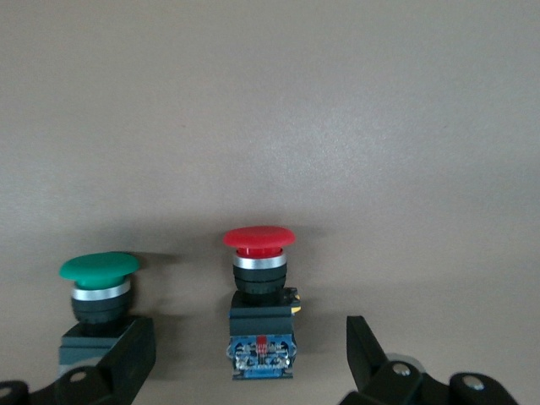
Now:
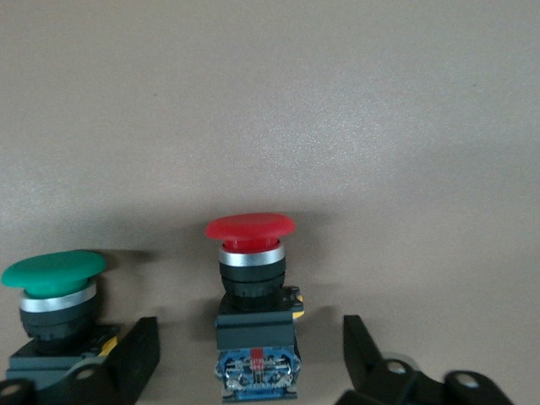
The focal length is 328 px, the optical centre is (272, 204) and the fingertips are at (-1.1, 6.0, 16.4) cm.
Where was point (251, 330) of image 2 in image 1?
[257, 320]
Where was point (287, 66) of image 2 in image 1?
[292, 106]
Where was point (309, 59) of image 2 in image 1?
[310, 100]
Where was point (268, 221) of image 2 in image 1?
[273, 234]
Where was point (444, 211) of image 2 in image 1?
[419, 229]
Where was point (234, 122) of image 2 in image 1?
[247, 150]
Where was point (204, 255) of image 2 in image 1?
[220, 259]
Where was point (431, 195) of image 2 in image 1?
[408, 216]
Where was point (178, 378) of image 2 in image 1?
[195, 360]
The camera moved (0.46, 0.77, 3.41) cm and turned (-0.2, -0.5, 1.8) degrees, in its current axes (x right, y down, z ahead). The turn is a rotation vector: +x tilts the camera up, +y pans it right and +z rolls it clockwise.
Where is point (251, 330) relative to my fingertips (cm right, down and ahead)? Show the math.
Same point in image 1: (257, 320)
Lens distortion: small
With the camera's turn undone = (257, 320) rotated by (0.2, 0.5, -1.8) degrees = (264, 319)
Shift in x = 264 - 251 = 13 px
Pixels from centre = 264 - 272 = -8 px
Depth = (focal length × move right - pixels from centre × move ahead) / shift = (328 × 0.46 - (-8) × 3.41) / 13 = (150.88 - (-27.28)) / 13 = 178.16 / 13 = 13.7 cm
Right of the camera = (x - centre x) × depth / focal length = (251 - 272) × 13.7 / 328 = -0.9 cm
Down from the camera = (y - centre y) × depth / focal length = (330 - 204) × 13.7 / 328 = 5.3 cm
From the fingertips = (right, down, depth) - fingertips = (-0.9, 5.3, 13.7) - (-1.1, 6.0, 16.4) = (0.2, -0.7, -2.7) cm
If I closed now, would that point be between the fingertips? maybe
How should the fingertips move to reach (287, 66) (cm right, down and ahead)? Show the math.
Same point in image 1: (292, 106)
Lens distortion: small
With the camera's turn undone = (292, 106) rotated by (0.2, 0.5, -1.8) degrees = (292, 104)
Shift in y = 104 - 66 = 38 px
Pixels from centre = 104 - 204 = -100 px
Depth = (focal length × move down - pixels from centre × move ahead) / shift = (328 × 0.77 - (-100) × 3.41) / 38 = (252.56 - (-341)) / 38 = 593.56 / 38 = 15.6 cm
Right of the camera = (x - centre x) × depth / focal length = (287 - 272) × 15.6 / 328 = 0.7 cm
Down from the camera = (y - centre y) × depth / focal length = (66 - 204) × 15.6 / 328 = -6.6 cm
From the fingertips = (right, down, depth) - fingertips = (0.7, -6.6, 15.6) - (-1.1, 6.0, 16.4) = (1.8, -12.6, -0.8) cm
If I closed now, would that point be between the fingertips? no
